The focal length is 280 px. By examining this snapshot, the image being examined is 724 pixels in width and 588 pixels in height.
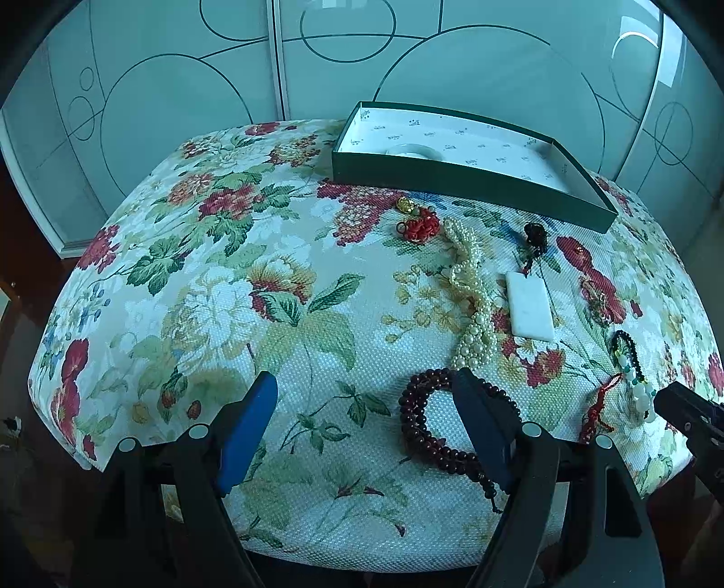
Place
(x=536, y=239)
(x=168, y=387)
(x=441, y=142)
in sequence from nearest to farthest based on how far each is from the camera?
(x=168, y=387)
(x=536, y=239)
(x=441, y=142)

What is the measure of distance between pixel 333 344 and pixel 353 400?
35 millimetres

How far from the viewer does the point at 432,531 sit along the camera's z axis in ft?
0.327

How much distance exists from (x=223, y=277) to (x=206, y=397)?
3.58 inches

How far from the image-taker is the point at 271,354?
0.510 feet

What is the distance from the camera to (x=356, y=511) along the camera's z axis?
0.352 ft

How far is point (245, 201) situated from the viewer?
0.796 ft

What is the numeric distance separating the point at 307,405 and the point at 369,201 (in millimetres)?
180

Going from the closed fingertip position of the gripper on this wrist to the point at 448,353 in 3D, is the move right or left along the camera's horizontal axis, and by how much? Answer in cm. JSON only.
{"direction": "right", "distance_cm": 5.0}

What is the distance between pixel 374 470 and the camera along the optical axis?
0.394 feet

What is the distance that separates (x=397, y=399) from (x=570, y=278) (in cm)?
18.7

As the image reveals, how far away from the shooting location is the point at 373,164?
0.231 meters

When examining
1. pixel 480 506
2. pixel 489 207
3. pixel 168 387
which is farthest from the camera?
pixel 489 207

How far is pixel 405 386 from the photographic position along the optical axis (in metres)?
0.146

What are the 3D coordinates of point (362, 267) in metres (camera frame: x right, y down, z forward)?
(-0.002, -0.025, 0.193)

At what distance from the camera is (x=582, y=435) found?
12.0cm

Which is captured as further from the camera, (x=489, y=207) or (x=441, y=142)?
(x=441, y=142)

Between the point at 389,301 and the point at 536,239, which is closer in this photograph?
the point at 389,301

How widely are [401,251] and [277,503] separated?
18.3cm

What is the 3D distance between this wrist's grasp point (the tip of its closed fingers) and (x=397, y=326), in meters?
0.047

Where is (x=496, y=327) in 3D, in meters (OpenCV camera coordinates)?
(0.086, 0.016, 0.167)

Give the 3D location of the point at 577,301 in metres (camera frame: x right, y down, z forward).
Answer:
(0.176, -0.001, 0.181)

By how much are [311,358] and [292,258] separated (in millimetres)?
81

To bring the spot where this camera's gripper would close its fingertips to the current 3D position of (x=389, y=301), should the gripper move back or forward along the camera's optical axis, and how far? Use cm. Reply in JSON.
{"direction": "forward", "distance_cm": 4.8}

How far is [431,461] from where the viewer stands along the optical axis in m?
0.121

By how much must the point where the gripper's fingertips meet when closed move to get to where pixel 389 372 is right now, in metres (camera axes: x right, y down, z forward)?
(0.014, 0.004, 0.020)

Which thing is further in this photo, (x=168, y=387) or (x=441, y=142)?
(x=441, y=142)
